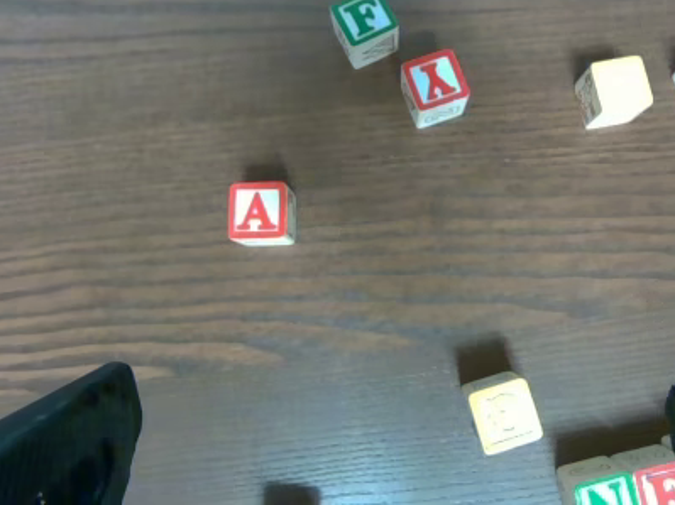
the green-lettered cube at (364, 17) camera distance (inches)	12.3
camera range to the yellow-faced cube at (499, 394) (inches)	10.7
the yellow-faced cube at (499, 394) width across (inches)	1.2
